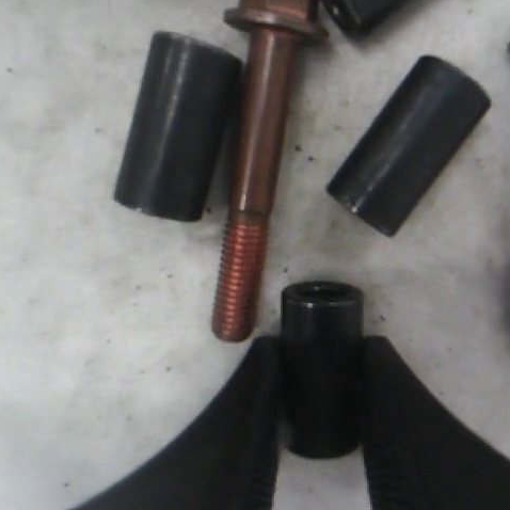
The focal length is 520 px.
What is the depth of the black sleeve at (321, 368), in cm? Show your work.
Real span ≈ 3.5 cm
Endpoints: (321, 281), (321, 457)
Span in pixels = 457 − 281 = 176 px
Distance from the camera = focal length × real span ÷ span in pixels = 520 × 3.5 ÷ 176 = 10.3 cm
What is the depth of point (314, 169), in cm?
11.5
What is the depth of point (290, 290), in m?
0.111
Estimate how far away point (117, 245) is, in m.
0.115
